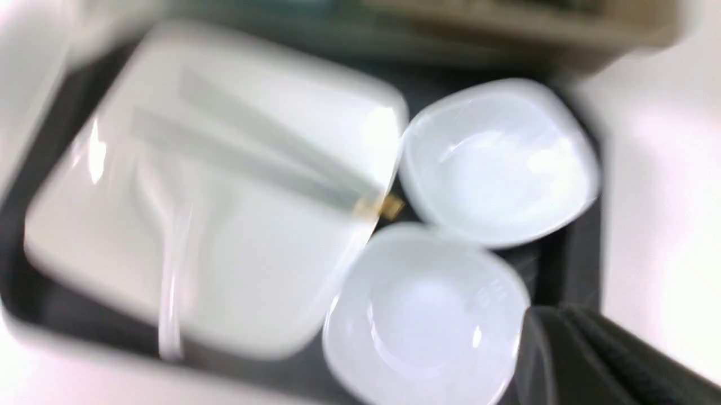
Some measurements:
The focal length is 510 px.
Query: How far does the point at (132, 92) lie from the point of view of this shot? Report lengths in cm. Tell me briefly.
Result: The depth is 40.7 cm.
Query: How distant is the point at (632, 24) from the point at (73, 85)? Report lengths in cm. Tell me briefly.
Result: My estimate is 43.4 cm.
Query: Determine the distance from the point at (101, 289) to the point at (434, 271). Report lengths in cm. Tell me briefly.
Result: It comes to 23.4 cm.
Query: Estimate depth: the point at (101, 289). Report lengths in cm. Tell me briefly.
Result: It's 35.8 cm away.
Query: Please report the distance between the lens and the point at (124, 116). Report lengths in cm. Tell me briefly.
Result: 40.0 cm from the camera.
Query: Give the 3D distance separating the point at (124, 116) and the point at (132, 92). Report lengths in cm. Tell me briefly.
Result: 2.1 cm or so.
Query: Tell me the distance between the camera and the point at (617, 226). Report lengths in cm. Tell me briefly.
Result: The depth is 38.6 cm.
